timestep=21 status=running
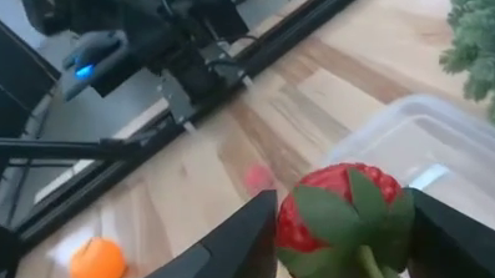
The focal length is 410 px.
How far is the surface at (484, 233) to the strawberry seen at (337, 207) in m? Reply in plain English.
About 0.030 m.
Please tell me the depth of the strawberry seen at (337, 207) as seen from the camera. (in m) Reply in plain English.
Roughly 0.087 m.
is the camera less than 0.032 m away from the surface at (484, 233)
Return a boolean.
false
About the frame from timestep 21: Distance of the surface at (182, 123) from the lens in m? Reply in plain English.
It's 0.592 m away.
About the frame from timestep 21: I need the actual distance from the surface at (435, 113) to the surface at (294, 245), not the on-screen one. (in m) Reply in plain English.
I'd say 0.238 m.
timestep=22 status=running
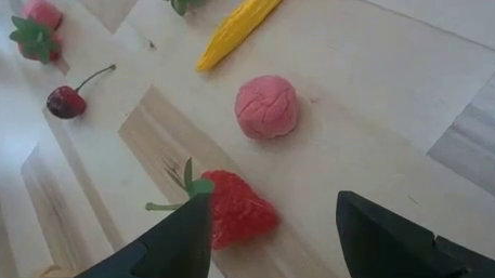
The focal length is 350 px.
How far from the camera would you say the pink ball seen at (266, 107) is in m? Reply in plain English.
It's about 0.144 m away.
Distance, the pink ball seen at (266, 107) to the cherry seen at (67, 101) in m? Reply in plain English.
That's roughly 0.164 m.
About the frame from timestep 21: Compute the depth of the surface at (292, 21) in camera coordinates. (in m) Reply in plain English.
Looks like 0.639 m.
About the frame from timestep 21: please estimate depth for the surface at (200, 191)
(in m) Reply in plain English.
About 0.480 m.
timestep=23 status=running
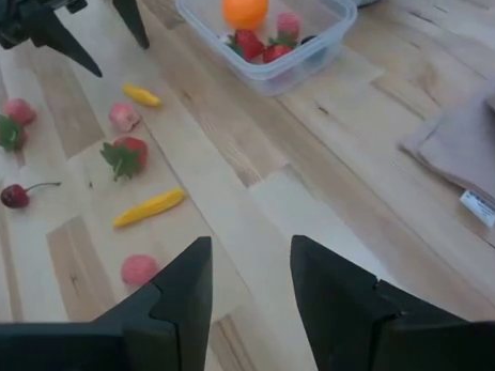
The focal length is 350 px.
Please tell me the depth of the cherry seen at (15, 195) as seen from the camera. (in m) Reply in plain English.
Maybe 0.316 m.
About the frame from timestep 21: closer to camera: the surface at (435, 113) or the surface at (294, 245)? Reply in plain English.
The surface at (294, 245), it seems.
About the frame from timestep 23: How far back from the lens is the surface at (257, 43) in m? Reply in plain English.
Approximately 0.362 m.
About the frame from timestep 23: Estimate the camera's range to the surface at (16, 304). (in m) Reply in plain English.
0.275 m from the camera.
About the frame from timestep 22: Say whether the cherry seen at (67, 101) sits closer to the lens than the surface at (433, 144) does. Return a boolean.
false
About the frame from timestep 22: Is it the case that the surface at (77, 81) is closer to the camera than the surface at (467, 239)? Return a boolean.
false
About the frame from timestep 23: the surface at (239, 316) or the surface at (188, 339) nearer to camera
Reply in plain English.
I'd say the surface at (188, 339).
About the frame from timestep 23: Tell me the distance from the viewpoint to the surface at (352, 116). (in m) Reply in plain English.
About 0.322 m from the camera.
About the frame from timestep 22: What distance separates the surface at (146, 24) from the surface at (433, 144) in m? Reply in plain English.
Roughly 0.199 m.
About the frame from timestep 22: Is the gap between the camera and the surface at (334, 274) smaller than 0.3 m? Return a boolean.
true
